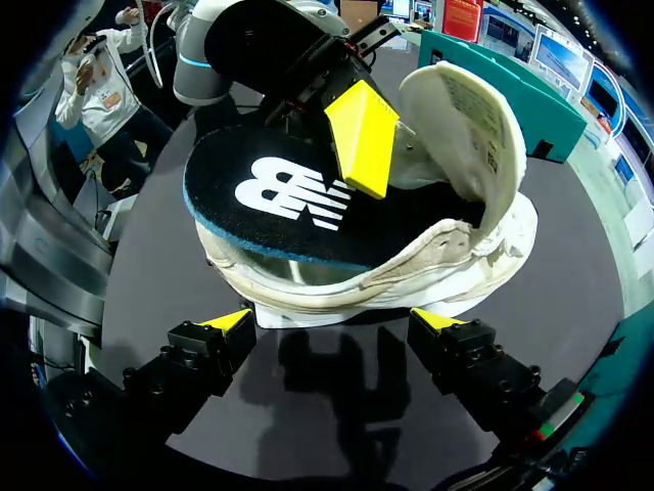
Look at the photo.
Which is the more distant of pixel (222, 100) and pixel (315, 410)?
pixel (222, 100)
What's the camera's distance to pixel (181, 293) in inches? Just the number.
7.3
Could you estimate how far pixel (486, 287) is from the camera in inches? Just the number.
5.2
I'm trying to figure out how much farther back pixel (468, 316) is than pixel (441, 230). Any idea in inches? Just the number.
3.3
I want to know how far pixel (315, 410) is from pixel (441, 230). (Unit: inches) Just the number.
6.4
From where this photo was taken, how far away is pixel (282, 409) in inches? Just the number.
5.2
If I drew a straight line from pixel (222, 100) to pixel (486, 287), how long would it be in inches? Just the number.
23.5
